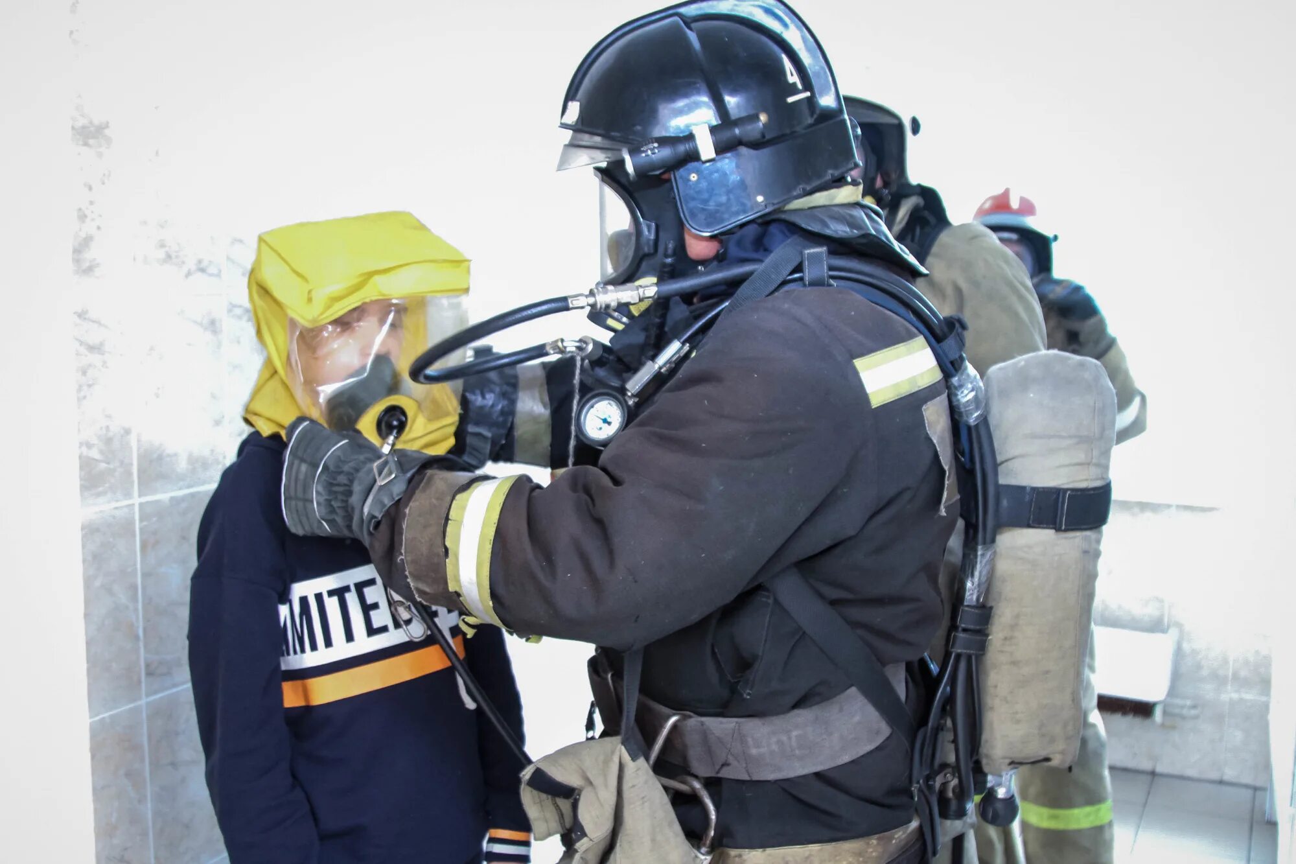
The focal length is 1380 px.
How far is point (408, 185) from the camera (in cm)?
226.5
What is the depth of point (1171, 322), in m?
3.117
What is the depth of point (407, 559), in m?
1.423
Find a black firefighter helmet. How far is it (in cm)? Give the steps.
Location: (882, 148)
Edges: (871, 102), (889, 203)
Span in pixels = √((889 − 871)² + (203 − 102)²) = 103 px
Actual span ≈ 17.6 cm
Distance = focal length × actual span / span in pixels = 1380 × 17.6 / 103 = 235.8 cm
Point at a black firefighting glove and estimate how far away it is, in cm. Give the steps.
Location: (343, 480)
Edges: (282, 485), (461, 465)
Span in pixels = √((461 − 282)² + (485 − 465)²) = 180 px
Actual span ≈ 19.8 cm
Distance = focal length × actual span / span in pixels = 1380 × 19.8 / 180 = 151.8 cm
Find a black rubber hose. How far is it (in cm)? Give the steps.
Location: (472, 684)
Edges: (415, 603), (527, 764)
Span in pixels = √((527 − 415)² + (764 − 603)²) = 196 px
Actual span ≈ 24.1 cm
Distance = focal length × actual span / span in pixels = 1380 × 24.1 / 196 = 169.7 cm
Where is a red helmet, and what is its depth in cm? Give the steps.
Location: (1017, 230)
Edges: (989, 198), (1051, 271)
Span in pixels = √((1051 − 989)² + (271 − 198)²) = 96 px
Actual span ≈ 18.9 cm
Distance = focal length × actual span / span in pixels = 1380 × 18.9 / 96 = 271.7 cm
